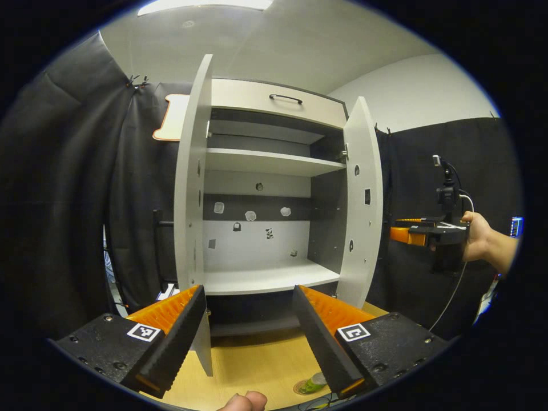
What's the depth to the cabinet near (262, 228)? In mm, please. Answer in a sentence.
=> The distance from the camera to the cabinet near (262, 228) is 754 millimeters.
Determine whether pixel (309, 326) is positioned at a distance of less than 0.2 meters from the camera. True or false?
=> true
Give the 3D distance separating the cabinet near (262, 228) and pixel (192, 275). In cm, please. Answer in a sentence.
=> The cabinet near (262, 228) and pixel (192, 275) are 53.9 centimeters apart.
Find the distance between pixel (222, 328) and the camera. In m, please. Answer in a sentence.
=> From the lens, pixel (222, 328) is about 0.473 meters away.
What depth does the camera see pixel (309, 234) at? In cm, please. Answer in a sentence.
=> Seen from the camera, pixel (309, 234) lies at a depth of 82.3 centimeters.
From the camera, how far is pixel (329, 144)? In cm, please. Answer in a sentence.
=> The distance between the lens and pixel (329, 144) is 68.5 centimeters.
